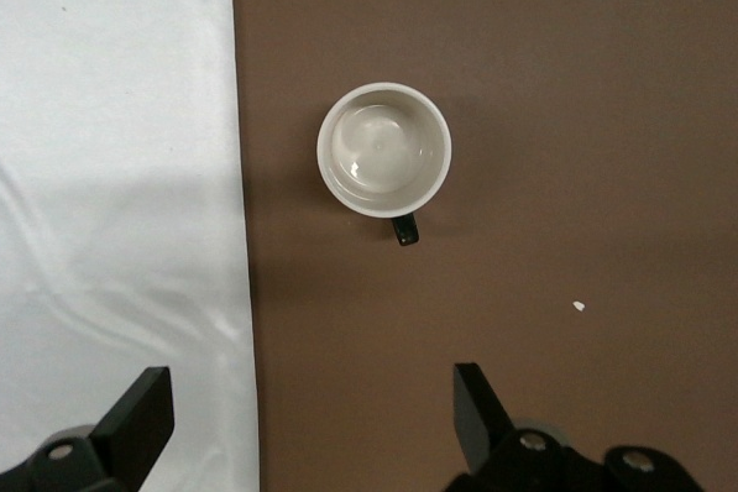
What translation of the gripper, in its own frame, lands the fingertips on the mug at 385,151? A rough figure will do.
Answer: Roughly 5 cm to the right, 7 cm up and 26 cm forward.
